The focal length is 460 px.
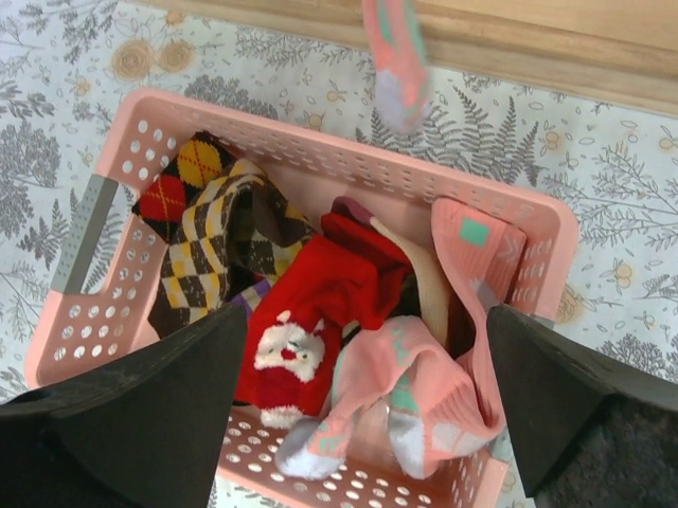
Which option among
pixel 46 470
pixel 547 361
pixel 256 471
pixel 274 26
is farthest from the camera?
pixel 274 26

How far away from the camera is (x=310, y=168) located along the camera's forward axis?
1.128 ft

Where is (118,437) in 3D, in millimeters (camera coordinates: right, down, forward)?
(-36, 30, 77)

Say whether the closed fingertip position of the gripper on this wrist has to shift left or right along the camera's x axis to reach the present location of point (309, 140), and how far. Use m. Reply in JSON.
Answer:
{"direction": "left", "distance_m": 0.026}

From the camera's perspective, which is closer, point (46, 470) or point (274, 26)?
point (46, 470)

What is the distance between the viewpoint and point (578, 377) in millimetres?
83

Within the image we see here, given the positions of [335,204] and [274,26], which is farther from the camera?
[274,26]

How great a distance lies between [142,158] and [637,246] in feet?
1.157

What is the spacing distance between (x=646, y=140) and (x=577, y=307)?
0.131 m

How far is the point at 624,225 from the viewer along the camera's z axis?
31.1 cm

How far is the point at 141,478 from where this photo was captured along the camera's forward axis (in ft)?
0.278

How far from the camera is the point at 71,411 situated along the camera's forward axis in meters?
0.068

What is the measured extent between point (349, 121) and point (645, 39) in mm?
226

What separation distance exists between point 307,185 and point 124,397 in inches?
11.52

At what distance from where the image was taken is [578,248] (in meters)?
0.316

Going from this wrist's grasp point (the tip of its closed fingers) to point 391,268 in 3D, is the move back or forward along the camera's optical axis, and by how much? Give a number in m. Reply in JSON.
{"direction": "forward", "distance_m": 0.146}

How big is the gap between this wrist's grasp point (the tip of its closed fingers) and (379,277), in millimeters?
145

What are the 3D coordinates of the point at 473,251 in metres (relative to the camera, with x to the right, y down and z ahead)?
(0.089, -0.002, 0.297)

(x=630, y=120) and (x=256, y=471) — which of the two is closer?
(x=256, y=471)

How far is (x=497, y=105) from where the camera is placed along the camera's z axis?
34.1 centimetres

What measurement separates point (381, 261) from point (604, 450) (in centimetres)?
22.5

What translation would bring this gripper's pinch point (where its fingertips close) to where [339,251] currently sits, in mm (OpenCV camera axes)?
(-8, -22, 139)

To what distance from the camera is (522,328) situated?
4.52 inches

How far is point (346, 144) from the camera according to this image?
0.897ft

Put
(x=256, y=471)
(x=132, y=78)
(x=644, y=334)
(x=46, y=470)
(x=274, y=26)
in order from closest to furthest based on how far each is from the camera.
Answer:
(x=46, y=470) < (x=256, y=471) < (x=644, y=334) < (x=274, y=26) < (x=132, y=78)

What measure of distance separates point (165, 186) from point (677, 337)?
1.212 feet

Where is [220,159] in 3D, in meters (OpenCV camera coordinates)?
(-0.085, -0.069, 0.339)
